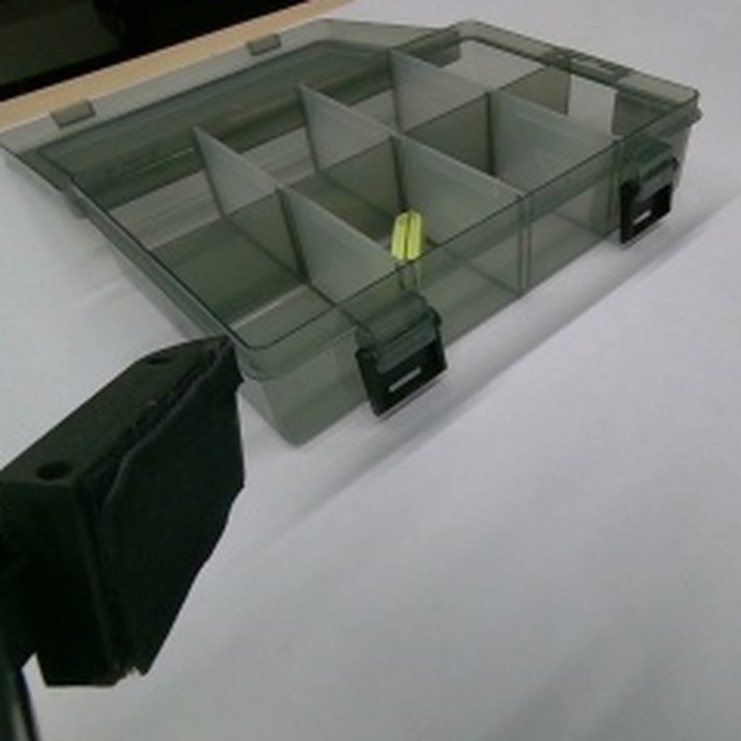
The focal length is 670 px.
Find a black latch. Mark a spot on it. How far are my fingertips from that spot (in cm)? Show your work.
Where the fingertips would meet: pixel (530, 409), depth ≈ 11.2 cm
Black latch: pixel (399, 356), depth ≈ 18.6 cm
Ahead = object depth − fingertip depth = 18.6 − 11.2 = 7.4 cm
Right of the fingertips ≈ -2.9 cm
Down from the fingertips ≈ -1.0 cm
Distance = √(ahead² + right² + down²) = √(7.4² + (-2.9)² + (-1.0)²) = 8.0 cm
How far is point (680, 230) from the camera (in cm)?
26.1
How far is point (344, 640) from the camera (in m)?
0.15
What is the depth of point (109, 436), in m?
0.07
